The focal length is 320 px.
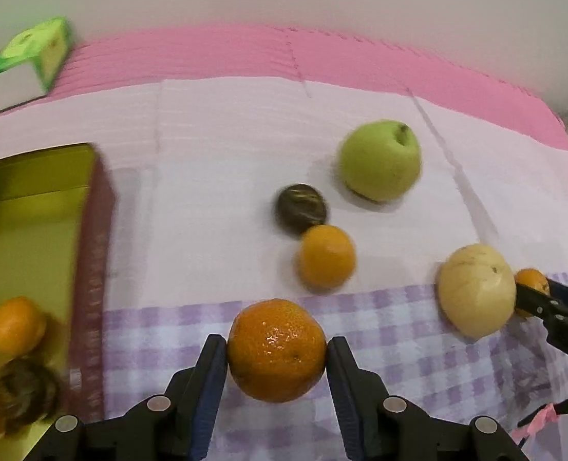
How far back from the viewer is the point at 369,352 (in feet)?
0.608

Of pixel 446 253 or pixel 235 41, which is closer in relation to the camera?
pixel 446 253

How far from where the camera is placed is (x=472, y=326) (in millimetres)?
183

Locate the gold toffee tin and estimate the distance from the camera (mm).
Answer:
(17, 181), 184 mm

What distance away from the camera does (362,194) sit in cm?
24.0

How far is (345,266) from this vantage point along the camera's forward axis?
185 millimetres

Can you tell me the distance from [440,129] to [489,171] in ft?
0.252

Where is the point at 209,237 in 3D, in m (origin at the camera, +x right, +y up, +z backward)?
(-0.051, -0.004, -0.210)

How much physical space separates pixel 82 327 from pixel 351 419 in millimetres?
136

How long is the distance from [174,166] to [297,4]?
0.315 meters

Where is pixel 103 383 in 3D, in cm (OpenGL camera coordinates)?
(-10.5, -8.7, -14.6)

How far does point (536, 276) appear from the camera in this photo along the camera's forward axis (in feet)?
0.650

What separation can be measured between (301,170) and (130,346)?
0.183 m

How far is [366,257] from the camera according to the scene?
22.2 centimetres

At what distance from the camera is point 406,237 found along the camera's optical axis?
23.8cm

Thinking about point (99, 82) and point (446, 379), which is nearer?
point (446, 379)

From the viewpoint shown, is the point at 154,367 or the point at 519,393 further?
the point at 519,393

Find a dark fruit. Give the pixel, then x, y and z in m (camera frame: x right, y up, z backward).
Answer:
(22, 389), at (-0.147, -0.085, -0.113)

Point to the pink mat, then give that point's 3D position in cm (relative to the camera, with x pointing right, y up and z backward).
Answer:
[325,53], at (5.7, 23.8, -37.3)

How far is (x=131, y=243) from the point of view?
0.652 feet

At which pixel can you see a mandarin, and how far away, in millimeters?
(277, 351), 104 millimeters
